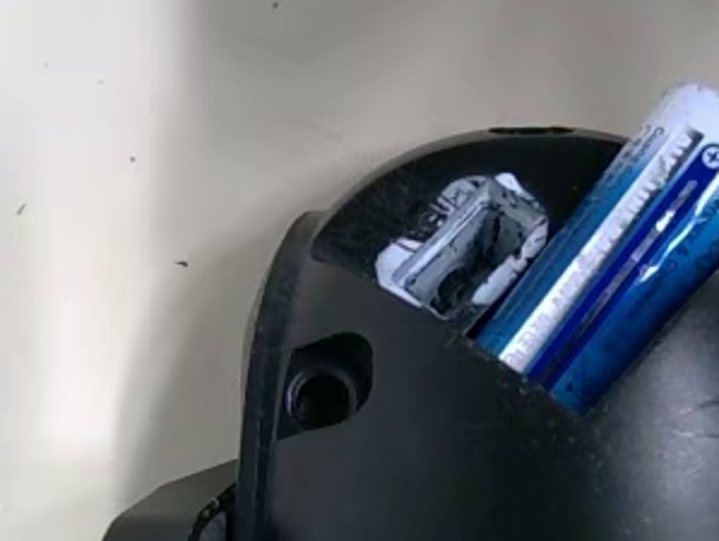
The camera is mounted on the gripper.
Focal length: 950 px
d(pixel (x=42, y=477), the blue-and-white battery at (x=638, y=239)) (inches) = 2.8
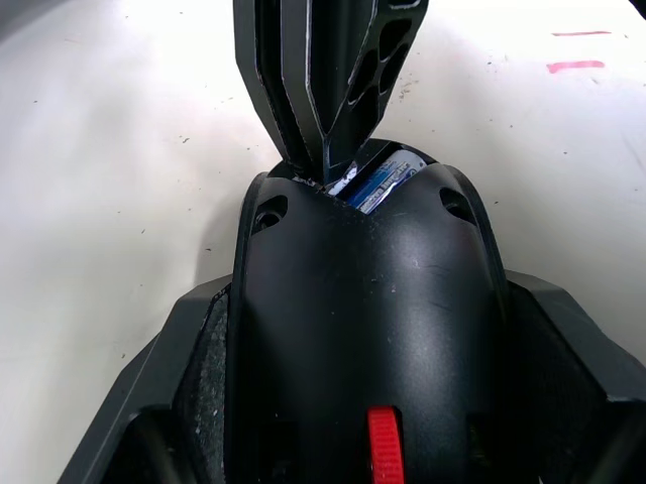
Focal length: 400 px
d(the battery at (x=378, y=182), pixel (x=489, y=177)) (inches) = 1.8
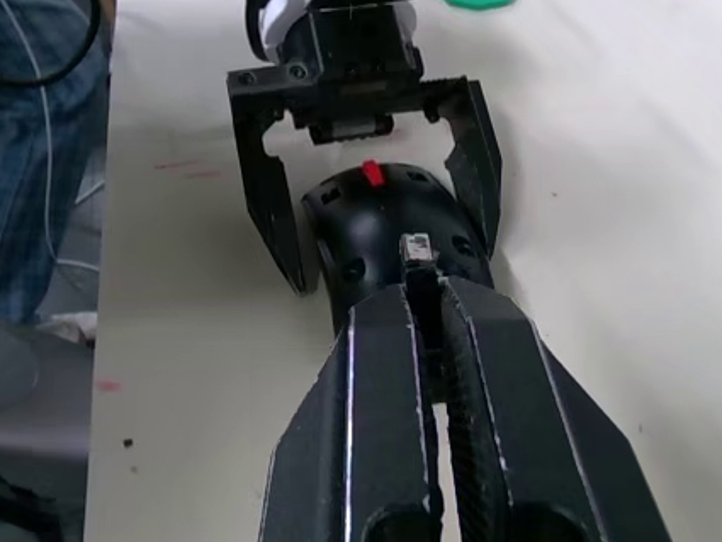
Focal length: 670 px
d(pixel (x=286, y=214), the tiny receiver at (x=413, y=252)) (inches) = 5.8
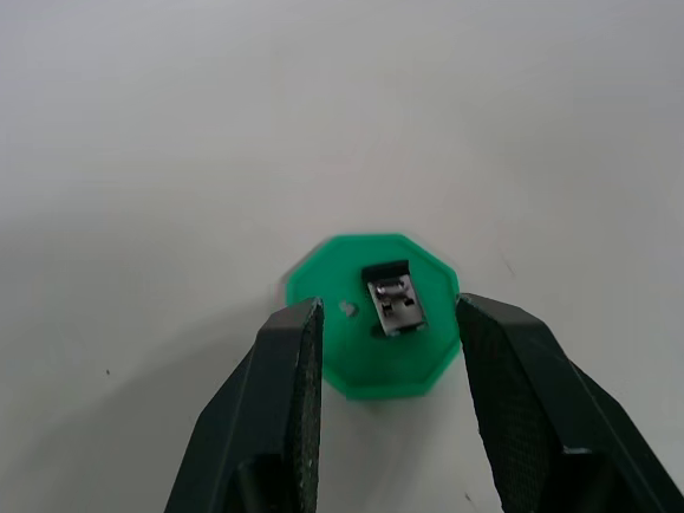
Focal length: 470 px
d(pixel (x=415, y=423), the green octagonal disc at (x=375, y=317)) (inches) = 1.1
